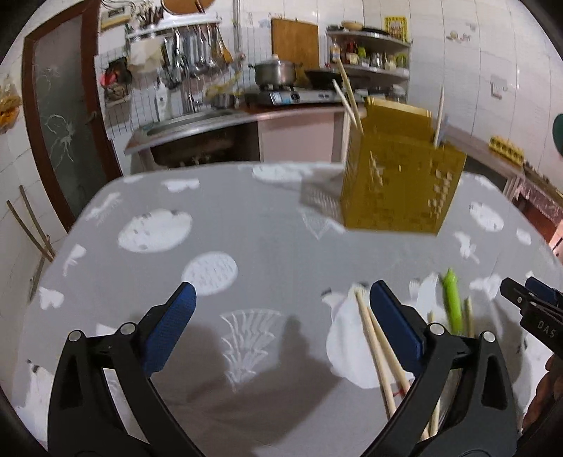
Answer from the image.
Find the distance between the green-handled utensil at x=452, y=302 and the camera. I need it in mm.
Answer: 165 millimetres
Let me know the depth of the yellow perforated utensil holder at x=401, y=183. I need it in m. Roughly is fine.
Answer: 0.23 metres
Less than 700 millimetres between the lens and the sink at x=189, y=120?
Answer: no
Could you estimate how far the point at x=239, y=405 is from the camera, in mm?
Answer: 119 millimetres
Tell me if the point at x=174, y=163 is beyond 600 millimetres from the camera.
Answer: yes
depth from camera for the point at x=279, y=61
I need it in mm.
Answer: 964 millimetres
